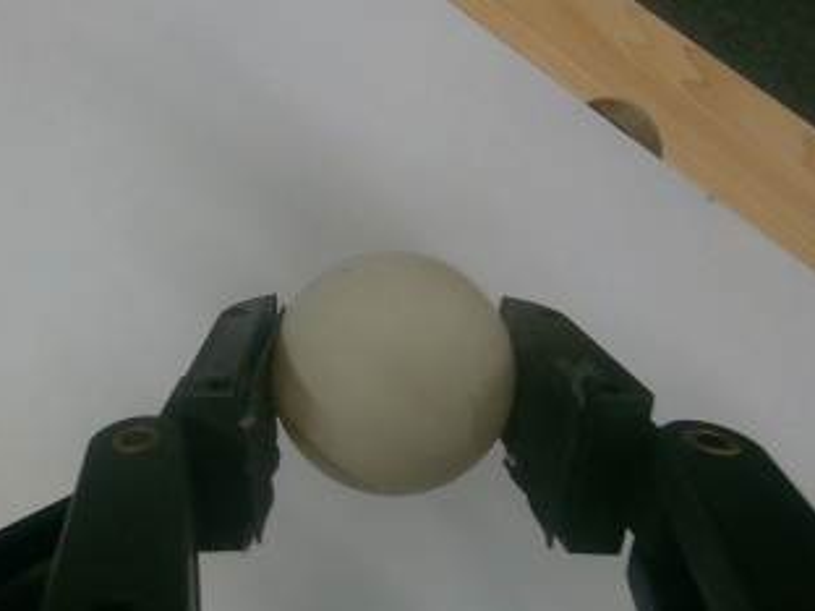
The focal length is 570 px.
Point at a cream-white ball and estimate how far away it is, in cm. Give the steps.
Position in the image: (390, 364)
Endpoints: (272, 373), (513, 373)
Span in the image = 513 − 272 = 241 px
Real span ≈ 3.8 cm
Distance from the camera = focal length × real span ÷ span in the image = 570 × 3.8 ÷ 241 = 9.0 cm
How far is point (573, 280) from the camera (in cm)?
25.1
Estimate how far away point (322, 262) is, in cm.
23.9
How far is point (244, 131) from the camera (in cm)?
25.0
